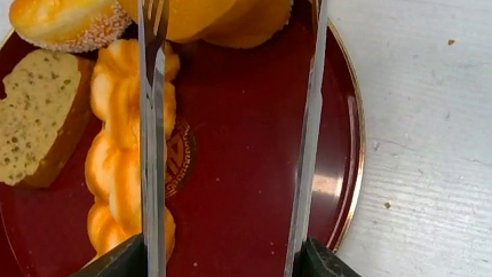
Which half of the picture (left or right) would you mask so that the round bun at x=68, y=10 stays visible?
[a] left [b] right

[b] right

Would shoving the round bun rightward bring it closer to the middle of the picture?
[a] yes [b] no

[a] yes

